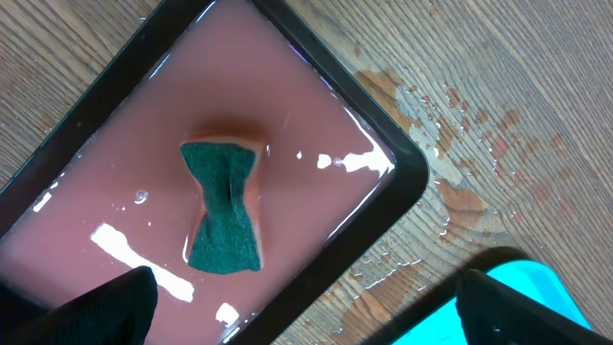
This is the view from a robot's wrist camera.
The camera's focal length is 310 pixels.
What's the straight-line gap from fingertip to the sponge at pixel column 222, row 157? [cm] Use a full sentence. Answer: From the fingertips, the distance to the sponge at pixel column 222, row 157 comes to 11.7 cm.
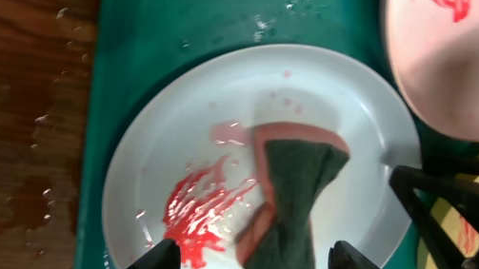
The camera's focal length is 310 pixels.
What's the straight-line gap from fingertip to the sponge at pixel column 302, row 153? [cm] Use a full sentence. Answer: From the fingertips, the distance to the sponge at pixel column 302, row 153 comes to 7.4 cm.
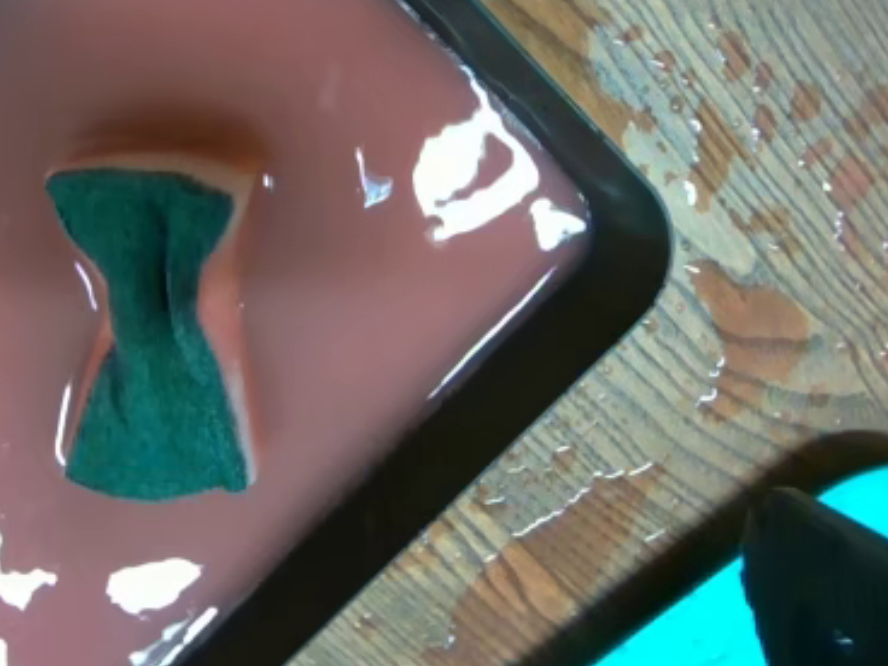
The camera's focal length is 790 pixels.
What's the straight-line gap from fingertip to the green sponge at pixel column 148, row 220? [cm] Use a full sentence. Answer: From the fingertips, the distance to the green sponge at pixel column 148, row 220 comes to 11.7 cm.
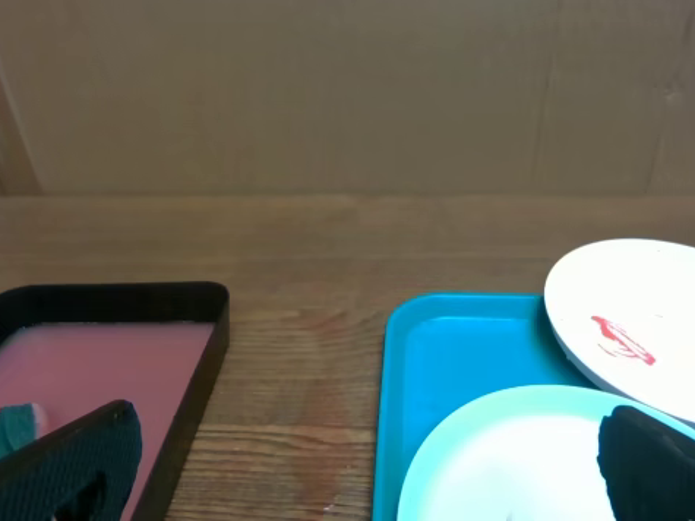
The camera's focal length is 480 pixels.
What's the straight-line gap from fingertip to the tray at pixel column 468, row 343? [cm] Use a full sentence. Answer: From the fingertips, the distance to the tray at pixel column 468, row 343 comes to 27.2 cm.
